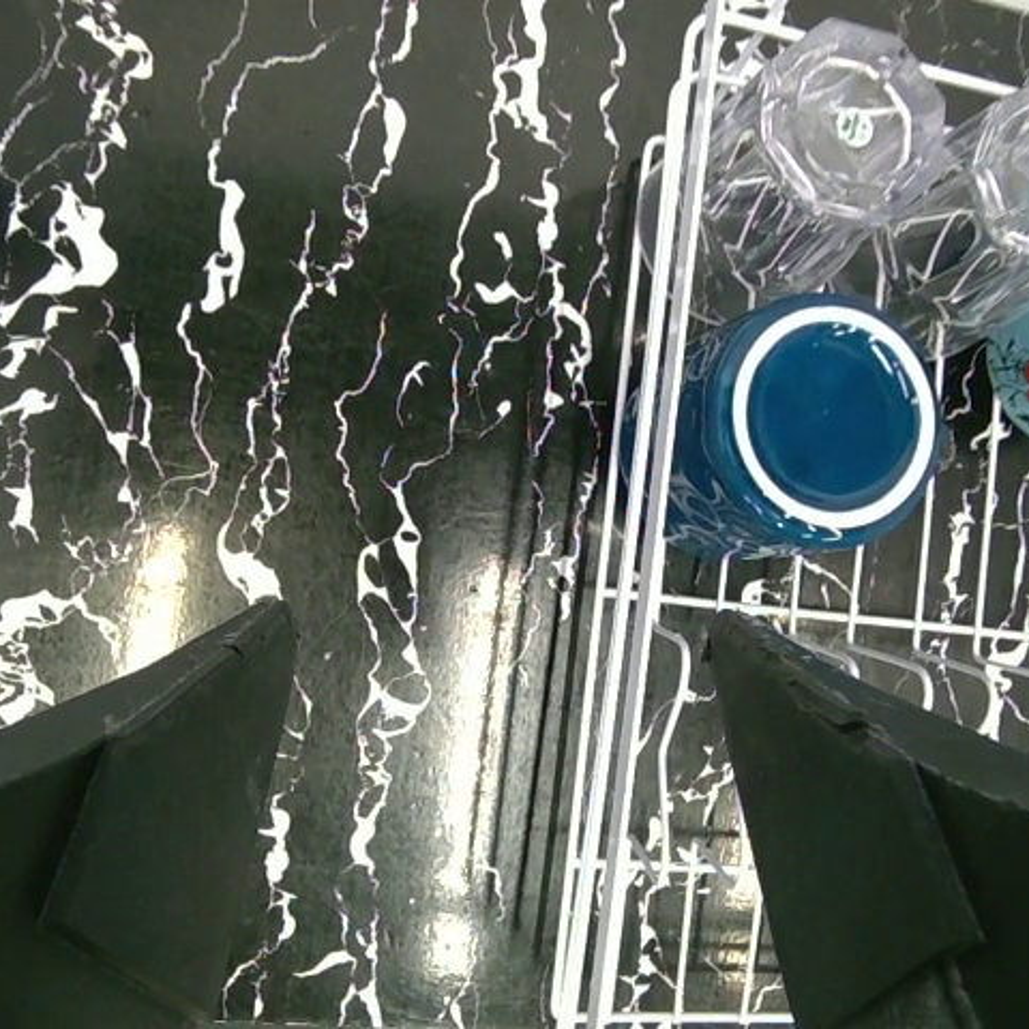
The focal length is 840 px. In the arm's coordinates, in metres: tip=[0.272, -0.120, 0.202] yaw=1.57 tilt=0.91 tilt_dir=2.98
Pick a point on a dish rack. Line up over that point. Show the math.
Dish rack: pixel (1019, 605)
Where the gripper would land: (411, 581)
Offset right in the image ≈ 0.288 m
Offset up in the image ≈ -0.011 m
Image right, in the arm's axes = (cos(yaw), sin(yaw)) = (cos(1.57), sin(1.57)) = (0.001, 1.000)
Image up, in the arm's axes = (-sin(yaw), cos(yaw)) = (-1.000, 0.001)
Move = offset right * image right + offset up * image up = 0.288 * (0.001, 1.000) + (-0.011) * (-1.000, 0.001) = (0.011, 0.288) m
New position = tip + move = (0.272, -0.120) + (0.011, 0.288) = (0.283, 0.168) m
Distance to move = sqrt(0.011^2 + 0.288^2) = 0.288 m
Lined up before the move (within 0.02 m)? 0.288 >= 0.02, so no
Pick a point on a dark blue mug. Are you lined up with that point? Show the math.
Dark blue mug: pixel (809, 423)
Where the gripper would land: (411, 581)
Offset right in the image ≈ 0.114 m
Offset up in the image ≈ 0.054 m
Image right, in the arm's axes = (cos(yaw), sin(yaw)) = (cos(1.57), sin(1.57)) = (0.001, 1.000)
Image up, in the arm's axes = (-sin(yaw), cos(yaw)) = (-1.000, 0.001)
Move = offset right * image right + offset up * image up = 0.114 * (0.001, 1.000) + 0.054 * (-1.000, 0.001) = (-0.054, 0.114) m
New position = tip + move = (0.272, -0.120) + (-0.054, 0.114) = (0.218, -0.006) m
Distance to move = sqrt((-0.054)^2 + 0.114^2) = 0.126 m
Lined up (within 0.02 m)? 0.126 >= 0.02, so no
